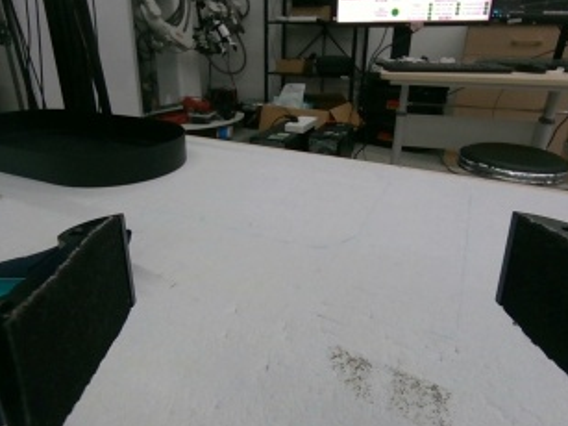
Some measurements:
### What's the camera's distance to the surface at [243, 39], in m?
3.52 m

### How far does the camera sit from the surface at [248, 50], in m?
3.54 m

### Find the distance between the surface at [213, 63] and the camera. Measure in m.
3.69 m

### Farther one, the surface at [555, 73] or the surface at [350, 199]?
the surface at [555, 73]

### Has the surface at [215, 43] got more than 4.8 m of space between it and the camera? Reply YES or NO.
NO

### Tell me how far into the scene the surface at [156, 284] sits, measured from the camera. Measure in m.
0.23 m

